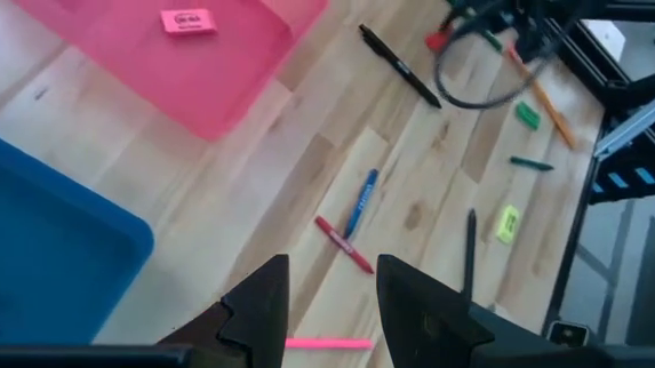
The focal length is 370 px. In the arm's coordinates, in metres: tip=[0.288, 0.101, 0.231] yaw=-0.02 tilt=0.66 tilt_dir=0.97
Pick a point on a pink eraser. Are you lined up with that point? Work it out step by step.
Pink eraser: at (190, 21)
Spot straight below the gripper: (210, 279)
Error right in the picture ≈ -0.033 m
Error up in the picture ≈ 0.247 m
Picture right, in the arm's axes = (cos(yaw), sin(yaw)) = (cos(-0.02), sin(-0.02)) = (1.000, -0.020)
Picture up, in the arm's axes = (-sin(yaw), cos(yaw)) = (0.020, 1.000)
Move = error right × picture right + error up × picture up = -0.033 × (1.000, -0.020) + 0.247 × (0.020, 1.000) = (-0.028, 0.248) m
Goal = tip + move = (0.288, 0.101) + (-0.028, 0.248) = (0.260, 0.349) m
Length of the move = √((-0.028)² + 0.248²) = 0.250 m
Lined up (within 0.02 m)? 0.250 ≥ 0.02, so no
